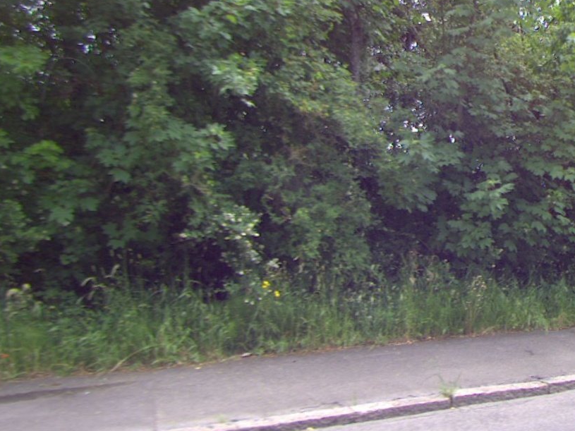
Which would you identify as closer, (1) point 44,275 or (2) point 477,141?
(1) point 44,275

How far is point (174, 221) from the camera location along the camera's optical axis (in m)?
8.32

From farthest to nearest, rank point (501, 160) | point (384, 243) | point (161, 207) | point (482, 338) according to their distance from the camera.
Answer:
point (384, 243), point (501, 160), point (482, 338), point (161, 207)

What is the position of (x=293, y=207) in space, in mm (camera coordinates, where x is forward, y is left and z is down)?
(8447, -97, -99)

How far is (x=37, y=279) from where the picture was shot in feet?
25.3

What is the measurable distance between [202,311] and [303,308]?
1.00 m

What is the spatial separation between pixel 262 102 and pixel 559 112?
3.66 metres

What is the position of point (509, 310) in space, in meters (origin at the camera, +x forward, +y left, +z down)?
(7.78, -2.57, 1.07)

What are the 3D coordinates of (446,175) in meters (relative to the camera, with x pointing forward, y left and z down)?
(8.64, -2.00, -0.48)

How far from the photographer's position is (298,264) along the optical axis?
780 cm

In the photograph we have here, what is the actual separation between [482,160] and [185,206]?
11.6ft

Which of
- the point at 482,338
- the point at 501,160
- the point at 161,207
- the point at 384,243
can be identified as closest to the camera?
the point at 161,207

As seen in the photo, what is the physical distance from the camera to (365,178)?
9370 millimetres

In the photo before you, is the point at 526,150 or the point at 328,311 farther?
the point at 526,150

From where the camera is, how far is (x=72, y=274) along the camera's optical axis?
310 inches

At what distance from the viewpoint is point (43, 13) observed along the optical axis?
717cm

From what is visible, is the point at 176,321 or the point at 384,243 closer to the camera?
the point at 176,321

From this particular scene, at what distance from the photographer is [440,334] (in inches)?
294

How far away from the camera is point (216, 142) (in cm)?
645

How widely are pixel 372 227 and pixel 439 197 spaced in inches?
41.5

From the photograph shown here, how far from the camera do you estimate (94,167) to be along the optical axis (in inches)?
298

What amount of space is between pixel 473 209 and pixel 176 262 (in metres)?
3.35

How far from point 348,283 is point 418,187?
1429mm
